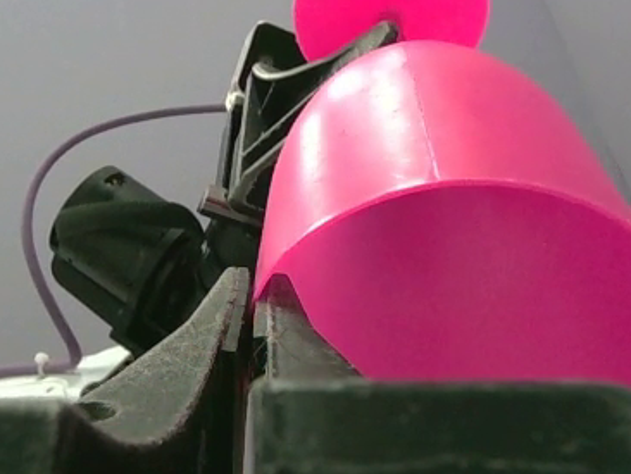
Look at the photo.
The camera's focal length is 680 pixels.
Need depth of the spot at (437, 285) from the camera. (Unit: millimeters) 188 mm
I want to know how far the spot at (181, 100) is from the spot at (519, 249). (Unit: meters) 0.662 m
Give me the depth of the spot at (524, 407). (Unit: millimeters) 34 mm
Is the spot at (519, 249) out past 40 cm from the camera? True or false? False
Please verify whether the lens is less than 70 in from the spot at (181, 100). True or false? True
